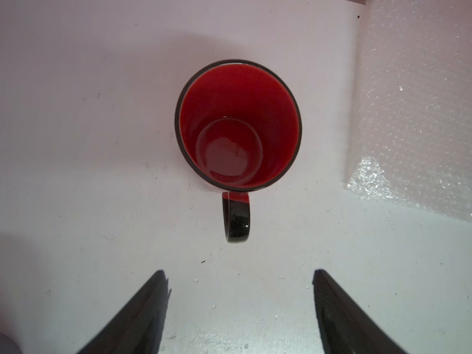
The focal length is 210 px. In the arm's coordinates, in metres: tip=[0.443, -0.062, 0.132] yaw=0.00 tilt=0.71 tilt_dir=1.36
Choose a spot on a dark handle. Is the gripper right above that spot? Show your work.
Dark handle: at (237, 219)
Spot straight below the gripper: (217, 247)
Offset right in the picture ≈ 0.007 m
Offset up in the picture ≈ 0.027 m
Picture right, in the arm's axes = (cos(yaw), sin(yaw)) = (cos(0.00), sin(0.00)) = (1.000, 0.000)
Picture up, in the arm's axes = (-sin(yaw), cos(yaw)) = (0.000, 1.000)
Move = offset right × picture right + offset up × picture up = 0.007 × (1.000, 0.000) + 0.027 × (0.000, 1.000) = (0.007, 0.027) m
New position = tip + move = (0.443, -0.062) + (0.007, 0.027) = (0.450, -0.035) m
Distance to move = √(0.007² + 0.027²) = 0.028 m
Lined up (within 0.02 m)? 0.028 ≥ 0.02, so no
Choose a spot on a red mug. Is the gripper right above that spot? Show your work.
Red mug: at (239, 125)
Spot straight below the gripper: (217, 247)
Offset right in the picture ≈ 0.020 m
Offset up in the picture ≈ 0.119 m
Picture right, in the arm's axes = (cos(yaw), sin(yaw)) = (cos(0.00), sin(0.00)) = (1.000, 0.000)
Picture up, in the arm's axes = (-sin(yaw), cos(yaw)) = (0.000, 1.000)
Move = offset right × picture right + offset up × picture up = 0.020 × (1.000, 0.000) + 0.119 × (0.000, 1.000) = (0.020, 0.119) m
New position = tip + move = (0.443, -0.062) + (0.020, 0.119) = (0.463, 0.057) m
Distance to move = √(0.020² + 0.119²) = 0.121 m
Lined up (within 0.02 m)? 0.121 ≥ 0.02, so no
